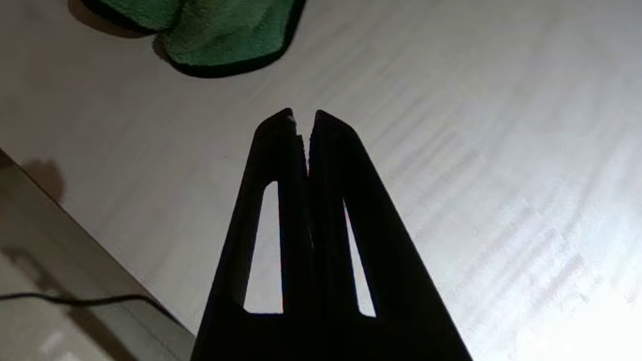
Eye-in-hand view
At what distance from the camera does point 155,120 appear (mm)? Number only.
330
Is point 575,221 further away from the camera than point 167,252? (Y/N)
Y
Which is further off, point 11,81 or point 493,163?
point 493,163
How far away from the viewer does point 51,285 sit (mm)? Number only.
1000
